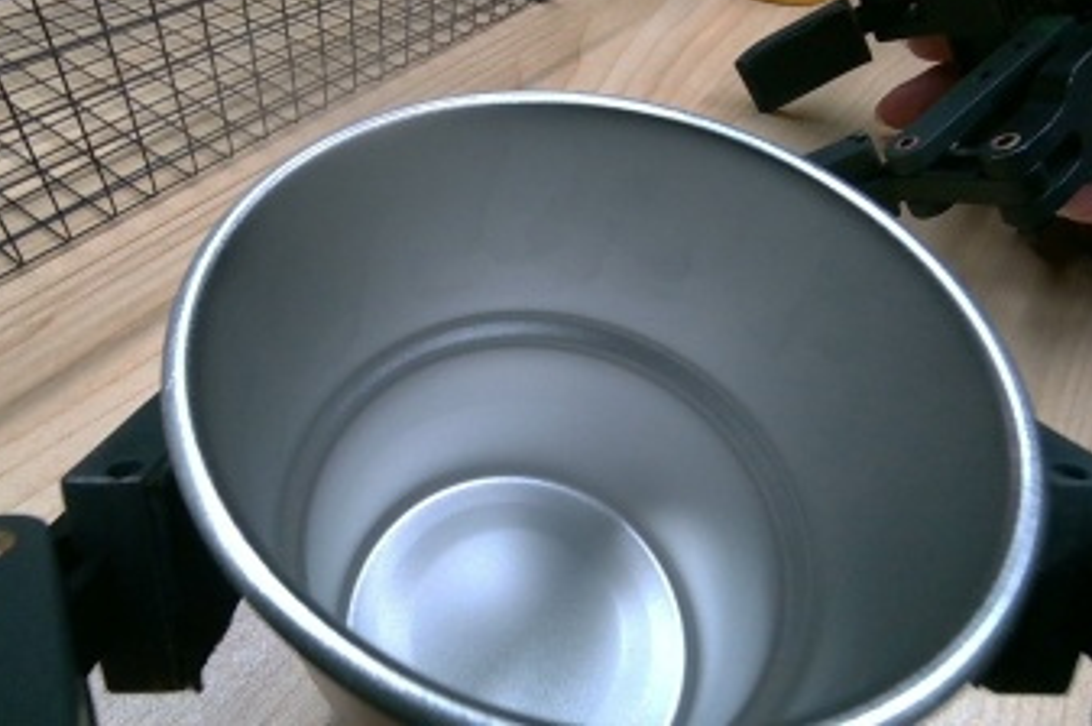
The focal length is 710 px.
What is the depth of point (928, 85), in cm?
22.2
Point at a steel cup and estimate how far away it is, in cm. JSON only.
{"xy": [594, 435], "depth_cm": 11.0}
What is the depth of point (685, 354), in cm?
9.8
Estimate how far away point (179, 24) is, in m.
0.270
